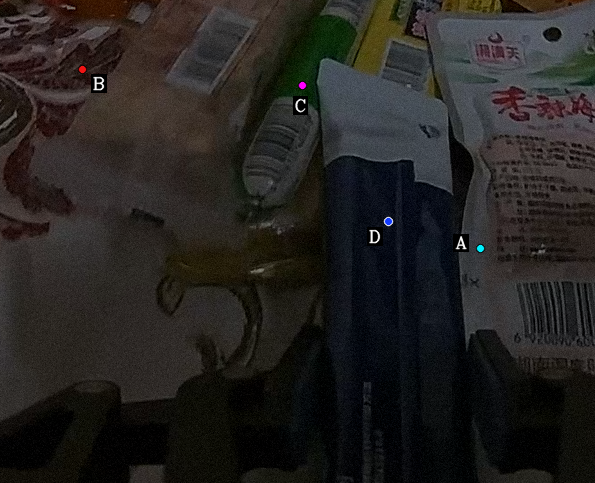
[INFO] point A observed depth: 181 mm
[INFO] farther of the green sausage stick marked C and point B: point B
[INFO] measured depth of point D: 158 mm
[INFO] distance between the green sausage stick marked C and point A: 68 mm
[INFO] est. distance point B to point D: 132 mm
